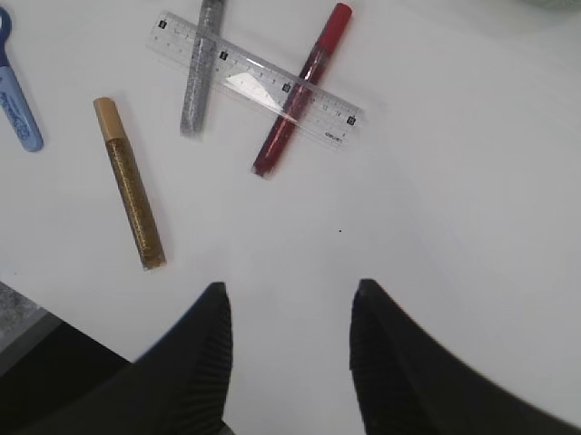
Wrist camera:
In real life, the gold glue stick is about 5.1 inches long.
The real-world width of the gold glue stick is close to 0.7 inches.
